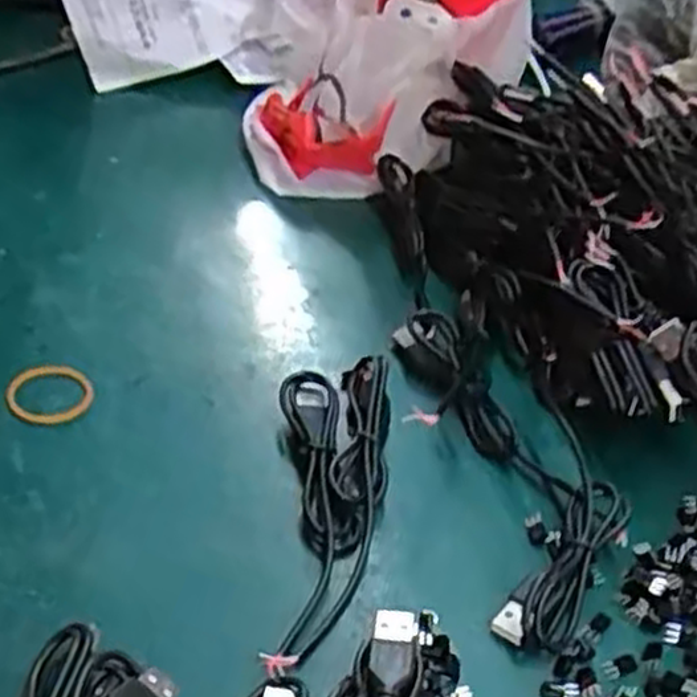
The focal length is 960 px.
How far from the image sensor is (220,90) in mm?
594

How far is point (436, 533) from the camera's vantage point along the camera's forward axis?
37.8 centimetres

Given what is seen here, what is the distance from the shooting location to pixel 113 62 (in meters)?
0.568

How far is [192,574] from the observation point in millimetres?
337

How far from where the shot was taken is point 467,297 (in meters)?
0.449

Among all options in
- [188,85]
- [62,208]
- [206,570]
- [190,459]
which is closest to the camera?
[206,570]

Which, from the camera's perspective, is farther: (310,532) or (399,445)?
(399,445)

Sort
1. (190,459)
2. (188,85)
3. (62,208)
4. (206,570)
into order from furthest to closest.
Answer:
(188,85), (62,208), (190,459), (206,570)

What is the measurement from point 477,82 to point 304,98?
0.093m

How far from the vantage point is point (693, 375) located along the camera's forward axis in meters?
0.369

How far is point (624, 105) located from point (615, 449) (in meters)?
0.152

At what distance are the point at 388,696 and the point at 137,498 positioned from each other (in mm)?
130

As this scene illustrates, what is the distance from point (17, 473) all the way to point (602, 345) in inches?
9.08

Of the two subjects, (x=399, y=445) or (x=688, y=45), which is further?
(x=688, y=45)

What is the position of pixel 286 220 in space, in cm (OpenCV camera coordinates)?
(-3.1, -6.2, 50.7)

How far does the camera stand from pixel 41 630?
30.2cm

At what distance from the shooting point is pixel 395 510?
0.385 meters

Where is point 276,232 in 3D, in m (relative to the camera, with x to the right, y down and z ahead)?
(-0.036, -0.055, 0.499)

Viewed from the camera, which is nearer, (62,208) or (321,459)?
(321,459)

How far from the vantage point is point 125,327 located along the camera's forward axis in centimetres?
42.3

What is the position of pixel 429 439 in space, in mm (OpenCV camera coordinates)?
(33, 38, 388)

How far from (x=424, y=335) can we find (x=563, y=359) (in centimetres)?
5.9

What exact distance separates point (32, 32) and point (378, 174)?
10.09 inches
